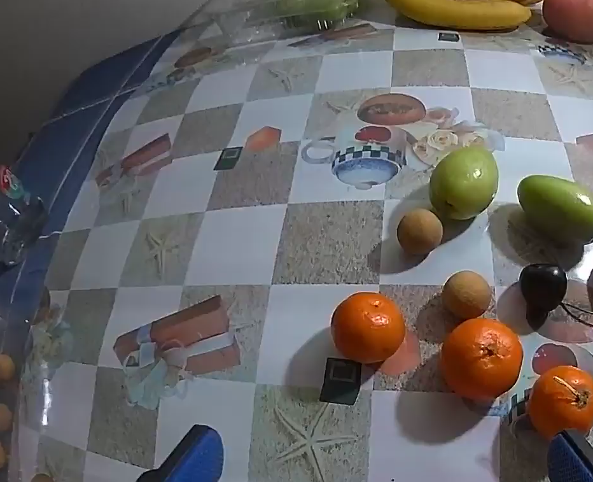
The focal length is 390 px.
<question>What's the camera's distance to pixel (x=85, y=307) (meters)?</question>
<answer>0.287 m</answer>
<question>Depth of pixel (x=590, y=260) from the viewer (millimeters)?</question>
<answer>188 mm</answer>
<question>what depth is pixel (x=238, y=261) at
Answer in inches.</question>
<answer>10.2 in</answer>
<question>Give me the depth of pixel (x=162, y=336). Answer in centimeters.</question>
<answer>24.7 cm</answer>
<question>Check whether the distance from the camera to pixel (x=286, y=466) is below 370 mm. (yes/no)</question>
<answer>yes</answer>
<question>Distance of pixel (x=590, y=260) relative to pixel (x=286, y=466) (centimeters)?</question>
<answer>21.6 cm</answer>
